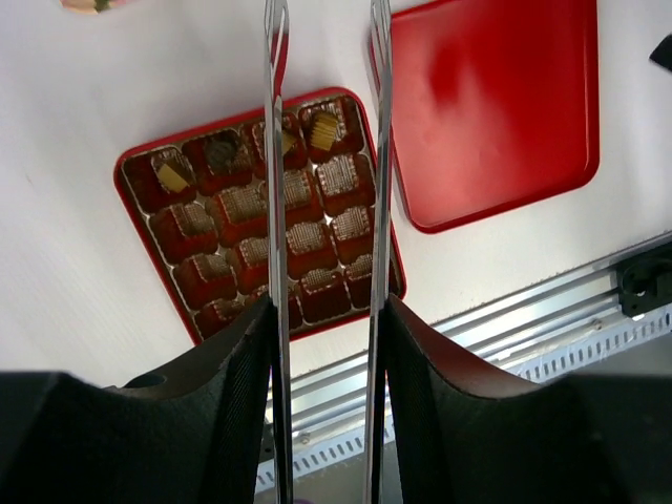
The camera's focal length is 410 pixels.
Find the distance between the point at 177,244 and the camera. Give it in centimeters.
32.0 cm
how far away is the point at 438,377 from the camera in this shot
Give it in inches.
3.0 in
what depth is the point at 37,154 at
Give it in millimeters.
322 mm
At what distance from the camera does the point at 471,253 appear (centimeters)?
40.6 cm
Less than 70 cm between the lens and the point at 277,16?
Yes
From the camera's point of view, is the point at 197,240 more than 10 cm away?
Yes
